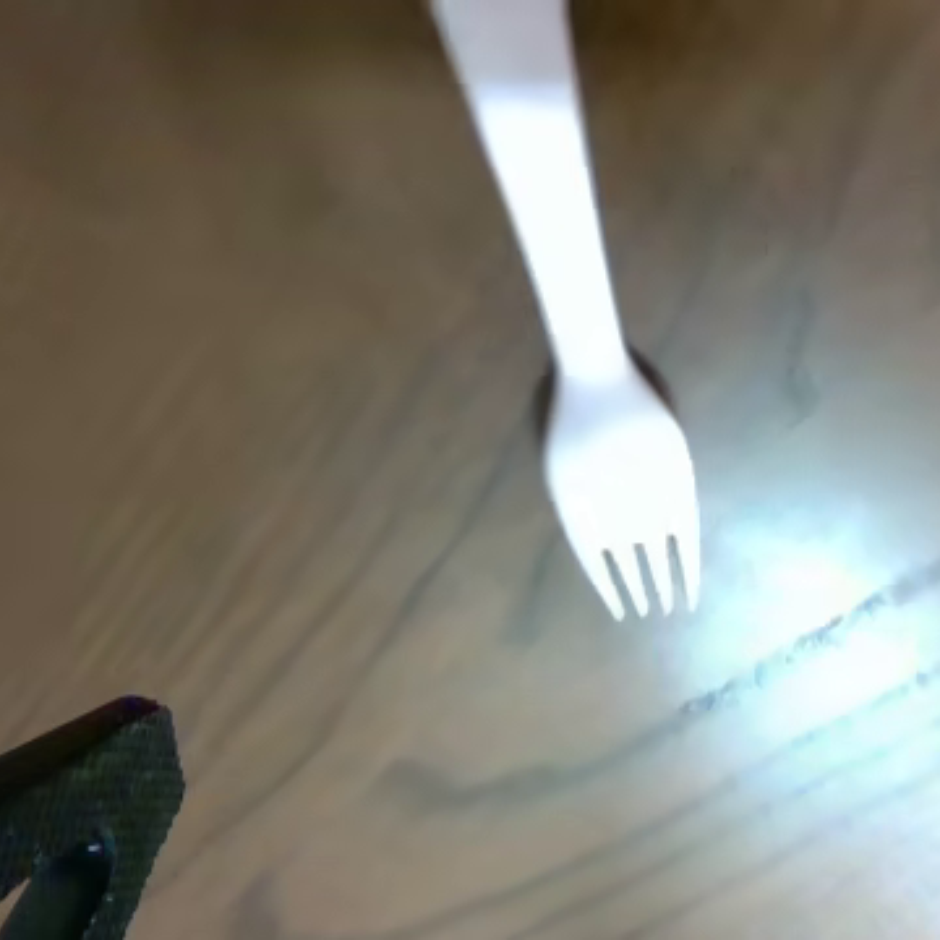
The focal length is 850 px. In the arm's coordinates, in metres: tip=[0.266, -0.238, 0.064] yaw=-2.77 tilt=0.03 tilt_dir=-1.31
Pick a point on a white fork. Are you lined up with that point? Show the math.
White fork: pixel (617, 453)
Where the gripper would land: (567, 508)
Gap right in the picture ≈ 0.008 m
Gap up in the picture ≈ 0.011 m
Picture right, in the arm's axes = (cos(yaw), sin(yaw)) = (cos(-2.77), sin(-2.77)) = (-0.932, -0.363)
Picture up, in the arm's axes = (-sin(yaw), cos(yaw)) = (0.363, -0.932)
Move = gap right · picture right + gap up · picture up = 0.008 · (-0.932, -0.363) + 0.011 · (0.363, -0.932) = (-0.003, -0.013) m
Target = tip + move = (0.266, -0.238) + (-0.003, -0.013) = (0.263, -0.251) m
Length of the move = √((-0.003)² + (-0.013)²) = 0.013 m
Lined up (within 0.02 m)? 0.013 < 0.02, so yes
